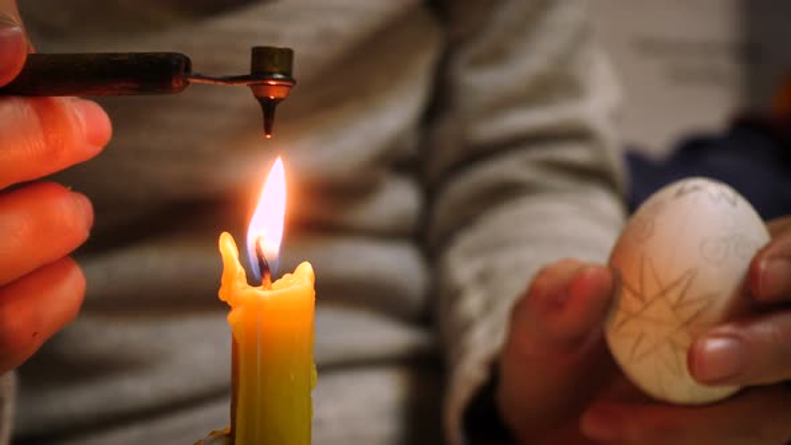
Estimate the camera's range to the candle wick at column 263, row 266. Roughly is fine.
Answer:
I'd estimate 22 cm.
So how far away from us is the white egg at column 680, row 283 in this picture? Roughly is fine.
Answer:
The camera is 30 cm from the white egg at column 680, row 283.
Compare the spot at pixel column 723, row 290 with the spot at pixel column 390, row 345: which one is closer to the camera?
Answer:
Pretty sure it's the spot at pixel column 723, row 290.
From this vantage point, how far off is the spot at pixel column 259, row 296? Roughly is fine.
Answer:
About 21 cm.
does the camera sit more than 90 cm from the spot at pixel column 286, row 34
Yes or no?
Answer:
no
